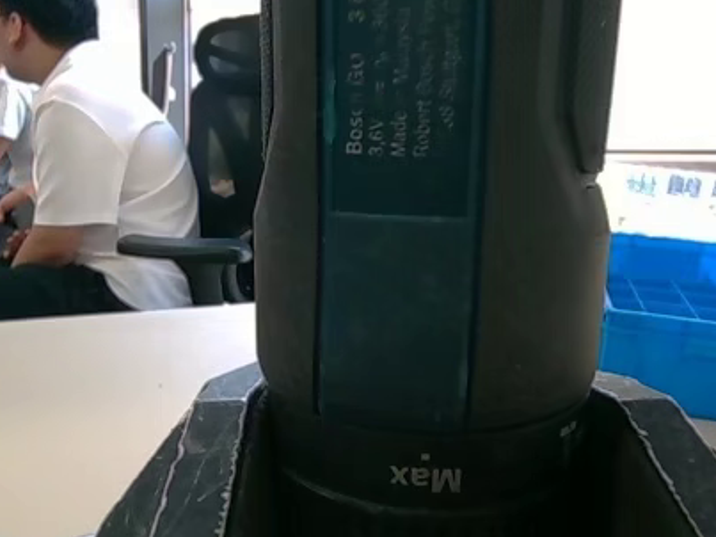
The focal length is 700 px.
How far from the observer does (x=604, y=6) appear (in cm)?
6.4

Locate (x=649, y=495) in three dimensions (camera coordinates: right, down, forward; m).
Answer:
(0.028, 0.022, 0.065)

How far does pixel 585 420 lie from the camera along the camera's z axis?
7.7 centimetres

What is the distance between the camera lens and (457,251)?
6.4cm

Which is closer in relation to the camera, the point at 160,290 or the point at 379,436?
the point at 379,436

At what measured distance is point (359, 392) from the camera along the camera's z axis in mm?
68

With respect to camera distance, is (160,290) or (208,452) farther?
(160,290)

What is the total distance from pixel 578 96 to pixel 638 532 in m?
0.04

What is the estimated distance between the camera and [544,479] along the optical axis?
0.07 metres

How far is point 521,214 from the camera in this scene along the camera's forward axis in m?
0.06

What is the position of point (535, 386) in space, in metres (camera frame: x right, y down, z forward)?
(0.018, 0.012, 0.068)

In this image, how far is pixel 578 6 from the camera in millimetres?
63

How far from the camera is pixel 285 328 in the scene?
0.07m

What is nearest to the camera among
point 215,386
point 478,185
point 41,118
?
point 478,185

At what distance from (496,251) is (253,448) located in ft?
0.11

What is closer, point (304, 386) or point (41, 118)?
point (304, 386)

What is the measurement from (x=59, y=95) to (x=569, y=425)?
139.7 cm

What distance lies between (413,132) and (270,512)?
4.5 centimetres

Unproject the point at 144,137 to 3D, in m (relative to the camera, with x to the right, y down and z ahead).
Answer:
(-0.413, -0.252, 1.363)

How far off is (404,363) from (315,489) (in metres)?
0.02

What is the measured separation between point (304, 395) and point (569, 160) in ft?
0.11

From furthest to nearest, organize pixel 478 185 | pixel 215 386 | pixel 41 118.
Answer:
pixel 41 118 → pixel 215 386 → pixel 478 185

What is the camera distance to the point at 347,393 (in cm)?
6.9
